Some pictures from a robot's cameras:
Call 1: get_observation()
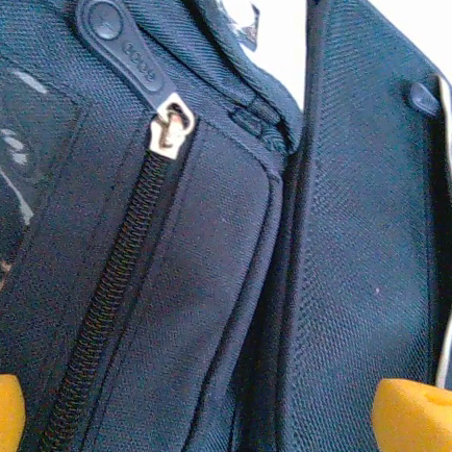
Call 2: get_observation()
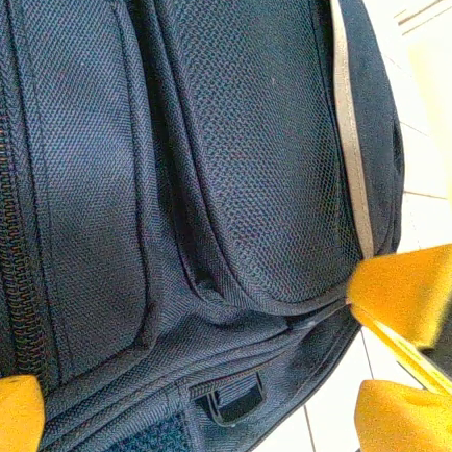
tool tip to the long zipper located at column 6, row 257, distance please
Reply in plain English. Distance from the fingertips to the long zipper located at column 6, row 257: 5.4 centimetres.
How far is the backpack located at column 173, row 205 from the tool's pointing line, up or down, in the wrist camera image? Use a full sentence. The end-effector-frame vertical offset from the gripper line to the backpack located at column 173, row 205 comes out to 2.4 centimetres up.
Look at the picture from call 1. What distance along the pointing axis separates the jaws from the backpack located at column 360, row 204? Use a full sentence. In the gripper's forward direction, the gap from the tips to the backpack located at column 360, row 204 measures 9.7 centimetres.
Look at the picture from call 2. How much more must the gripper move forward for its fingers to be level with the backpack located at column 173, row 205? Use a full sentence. The axial distance from the jaws to the backpack located at column 173, row 205 is 6.1 centimetres.
